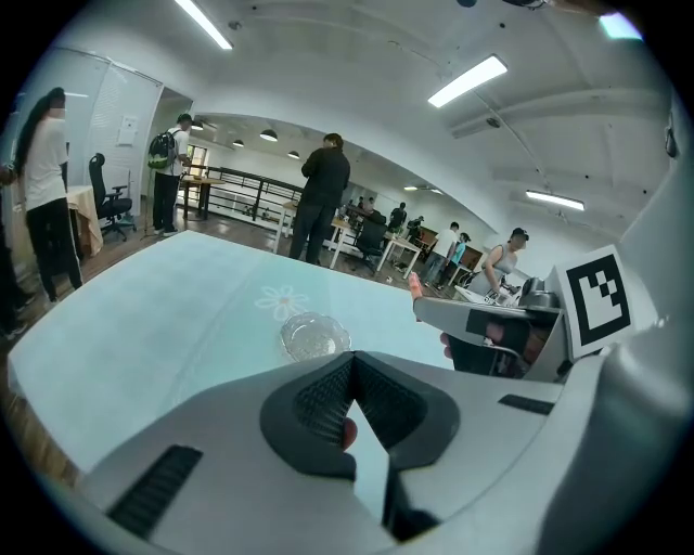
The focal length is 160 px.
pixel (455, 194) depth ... 3.01 m
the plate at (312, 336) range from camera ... 0.36 m
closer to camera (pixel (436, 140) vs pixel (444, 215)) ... pixel (436, 140)
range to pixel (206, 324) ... 0.28 m
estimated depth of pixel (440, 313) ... 0.13 m
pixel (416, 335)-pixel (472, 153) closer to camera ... pixel (416, 335)
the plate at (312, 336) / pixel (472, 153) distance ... 4.61 m
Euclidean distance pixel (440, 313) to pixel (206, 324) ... 0.41 m
